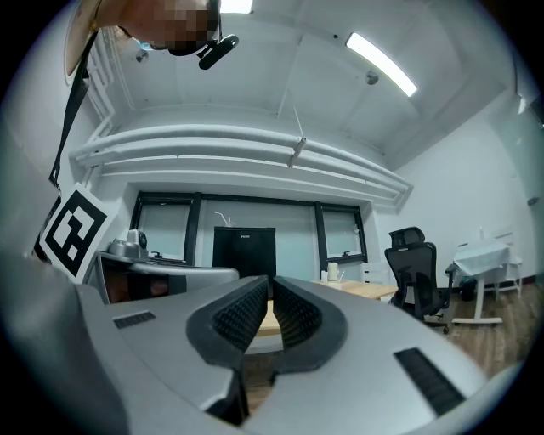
Which of pixel column 284, row 262 and pixel column 207, row 168 is at the greater distance from the camera? pixel column 284, row 262
Find the depth of pixel column 261, row 216. 5.6 ft
Out of pixel column 219, row 145 and pixel column 189, row 234, which one is the farther away? pixel column 189, row 234
